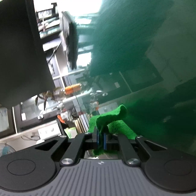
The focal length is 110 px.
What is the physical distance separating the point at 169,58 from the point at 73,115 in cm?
69.7

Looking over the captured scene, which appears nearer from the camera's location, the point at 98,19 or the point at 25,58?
the point at 98,19

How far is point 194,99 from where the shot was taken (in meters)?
0.058

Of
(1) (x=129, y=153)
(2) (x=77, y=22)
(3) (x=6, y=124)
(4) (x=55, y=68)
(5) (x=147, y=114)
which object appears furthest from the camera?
(4) (x=55, y=68)

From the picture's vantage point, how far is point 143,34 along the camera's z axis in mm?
83

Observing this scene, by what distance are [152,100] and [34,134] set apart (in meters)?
1.457

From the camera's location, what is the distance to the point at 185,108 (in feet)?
0.223

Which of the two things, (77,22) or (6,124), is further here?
(6,124)

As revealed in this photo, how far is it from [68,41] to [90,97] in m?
0.197

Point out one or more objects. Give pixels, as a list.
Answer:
- cloth (112,120)

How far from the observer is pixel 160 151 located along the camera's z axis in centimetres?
6.0

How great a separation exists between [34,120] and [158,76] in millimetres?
1363

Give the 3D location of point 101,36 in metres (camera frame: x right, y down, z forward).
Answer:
(0.005, -0.095, 0.153)

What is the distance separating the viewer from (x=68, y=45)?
34.4cm

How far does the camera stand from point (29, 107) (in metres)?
1.270

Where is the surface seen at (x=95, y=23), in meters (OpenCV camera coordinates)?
(-0.004, -0.122, 0.155)

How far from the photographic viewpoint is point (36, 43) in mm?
307

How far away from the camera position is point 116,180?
0.041 meters
